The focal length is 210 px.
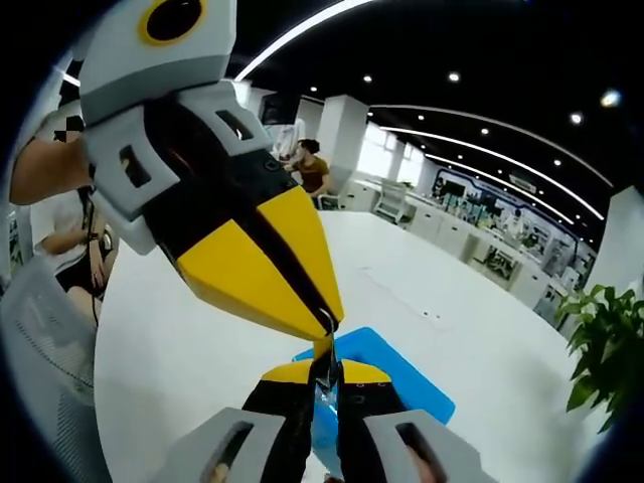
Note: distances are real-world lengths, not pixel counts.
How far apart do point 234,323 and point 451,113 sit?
4.58m

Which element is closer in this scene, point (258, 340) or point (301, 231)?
point (301, 231)

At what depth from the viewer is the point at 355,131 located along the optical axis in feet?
12.91

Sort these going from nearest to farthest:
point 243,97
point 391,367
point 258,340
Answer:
point 391,367 < point 258,340 < point 243,97

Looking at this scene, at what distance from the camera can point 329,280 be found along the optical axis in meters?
0.07

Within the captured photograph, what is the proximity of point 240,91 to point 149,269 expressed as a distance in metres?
4.47

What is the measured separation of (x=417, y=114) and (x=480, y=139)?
153.9cm

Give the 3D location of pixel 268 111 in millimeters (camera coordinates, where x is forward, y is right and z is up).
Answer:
(1623, -533, 1347)

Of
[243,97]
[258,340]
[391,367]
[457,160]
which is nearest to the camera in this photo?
[391,367]

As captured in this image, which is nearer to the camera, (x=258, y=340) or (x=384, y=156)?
(x=258, y=340)

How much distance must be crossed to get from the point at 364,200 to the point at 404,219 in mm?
781

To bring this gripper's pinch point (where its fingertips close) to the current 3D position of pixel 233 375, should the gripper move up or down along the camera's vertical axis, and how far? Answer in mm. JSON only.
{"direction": "down", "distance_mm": 91}

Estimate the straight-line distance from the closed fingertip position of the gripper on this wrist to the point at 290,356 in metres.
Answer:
0.18

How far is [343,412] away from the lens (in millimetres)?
63

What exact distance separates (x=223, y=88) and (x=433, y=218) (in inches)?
111.81

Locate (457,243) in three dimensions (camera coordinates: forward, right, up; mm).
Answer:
(2264, 1635, 140)

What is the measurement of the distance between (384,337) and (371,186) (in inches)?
128.79

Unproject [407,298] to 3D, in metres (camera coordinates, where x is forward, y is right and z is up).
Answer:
(0.476, 0.196, -0.105)

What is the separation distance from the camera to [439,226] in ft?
7.96

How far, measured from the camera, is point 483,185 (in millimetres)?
4485

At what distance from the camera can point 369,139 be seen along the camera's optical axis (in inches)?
186.69

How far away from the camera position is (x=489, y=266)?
11.439 ft

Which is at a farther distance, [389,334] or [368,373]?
[389,334]

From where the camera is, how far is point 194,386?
0.18 meters

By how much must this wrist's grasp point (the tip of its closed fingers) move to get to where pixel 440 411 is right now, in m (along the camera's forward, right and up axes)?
(0.049, 0.134, -0.126)

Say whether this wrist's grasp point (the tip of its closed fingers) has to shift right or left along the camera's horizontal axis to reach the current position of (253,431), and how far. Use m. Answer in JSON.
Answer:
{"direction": "left", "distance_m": 0.026}

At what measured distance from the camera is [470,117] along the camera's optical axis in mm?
2663
